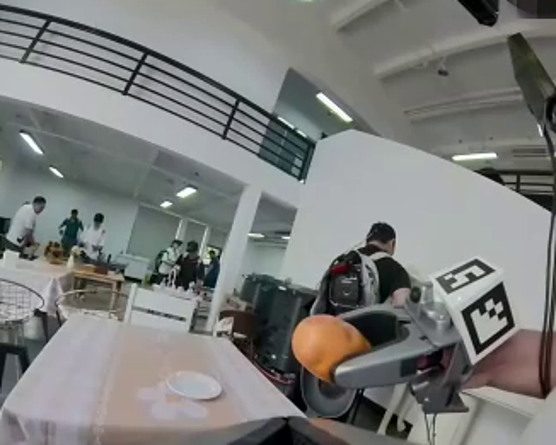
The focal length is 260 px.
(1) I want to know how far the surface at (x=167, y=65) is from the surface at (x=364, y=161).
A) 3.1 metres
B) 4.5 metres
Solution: A
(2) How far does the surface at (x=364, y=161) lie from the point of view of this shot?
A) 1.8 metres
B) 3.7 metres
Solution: B
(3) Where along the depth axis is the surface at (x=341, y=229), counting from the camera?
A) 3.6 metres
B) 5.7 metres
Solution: A
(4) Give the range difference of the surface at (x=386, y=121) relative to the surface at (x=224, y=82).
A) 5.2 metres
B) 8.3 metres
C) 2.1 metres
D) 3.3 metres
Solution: C
